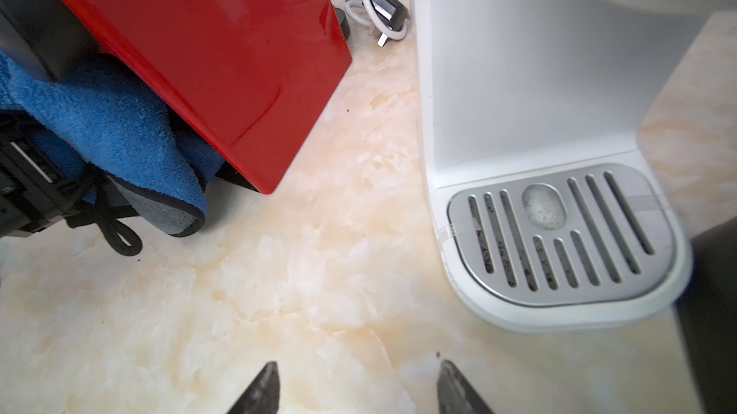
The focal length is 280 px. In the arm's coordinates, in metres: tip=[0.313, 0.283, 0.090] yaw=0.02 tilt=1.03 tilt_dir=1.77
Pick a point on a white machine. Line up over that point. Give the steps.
White machine: pixel (546, 66)
Going straight down, the gripper lands at: (395, 390)
Offset right in the picture ≈ 0.092 m
Offset up in the picture ≈ 0.121 m
Picture right, in the arm's axes = (cos(yaw), sin(yaw)) = (cos(0.02), sin(0.02)) = (1.000, 0.020)
Picture up, in the arm's axes = (-sin(yaw), cos(yaw)) = (-0.020, 1.000)
Move = offset right × picture right + offset up × picture up = 0.092 × (1.000, 0.020) + 0.121 × (-0.020, 1.000) = (0.090, 0.123) m
New position = tip + move = (0.313, 0.283) + (0.090, 0.123) = (0.403, 0.406) m
Distance to move = √(0.090² + 0.123²) = 0.152 m
Lined up already (within 0.02 m)? 0.152 ≥ 0.02, so no
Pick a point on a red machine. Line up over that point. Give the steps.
Red machine: pixel (241, 54)
Going straight down, the gripper lands at: (395, 390)
Offset right in the picture ≈ -0.084 m
Offset up in the picture ≈ 0.192 m
Picture right, in the arm's axes = (cos(yaw), sin(yaw)) = (cos(0.02), sin(0.02)) = (1.000, 0.020)
Picture up, in the arm's axes = (-sin(yaw), cos(yaw)) = (-0.020, 1.000)
Move = offset right × picture right + offset up × picture up = -0.084 × (1.000, 0.020) + 0.192 × (-0.020, 1.000) = (-0.088, 0.190) m
New position = tip + move = (0.313, 0.283) + (-0.088, 0.190) = (0.225, 0.473) m
Distance to move = √((-0.088)² + 0.190²) = 0.209 m
Lined up already (within 0.02 m)? 0.209 ≥ 0.02, so no
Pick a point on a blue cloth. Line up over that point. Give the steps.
Blue cloth: pixel (104, 112)
Going straight down, the gripper lands at: (395, 390)
Offset right in the picture ≈ -0.148 m
Offset up in the picture ≈ 0.129 m
Picture right, in the arm's axes = (cos(yaw), sin(yaw)) = (cos(0.02), sin(0.02)) = (1.000, 0.020)
Picture up, in the arm's axes = (-sin(yaw), cos(yaw)) = (-0.020, 1.000)
Move = offset right × picture right + offset up × picture up = -0.148 × (1.000, 0.020) + 0.129 × (-0.020, 1.000) = (-0.151, 0.126) m
New position = tip + move = (0.313, 0.283) + (-0.151, 0.126) = (0.162, 0.409) m
Distance to move = √((-0.151)² + 0.126²) = 0.197 m
Lined up already (within 0.02 m)? 0.197 ≥ 0.02, so no
